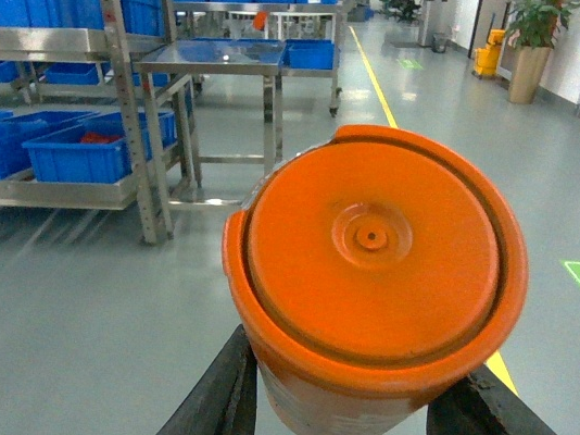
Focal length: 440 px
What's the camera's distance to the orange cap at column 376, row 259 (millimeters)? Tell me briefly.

The orange cap at column 376, row 259 appears at a camera distance of 66 millimeters.

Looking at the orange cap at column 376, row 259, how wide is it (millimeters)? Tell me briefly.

Edge to edge, the orange cap at column 376, row 259 spans 43 millimeters.

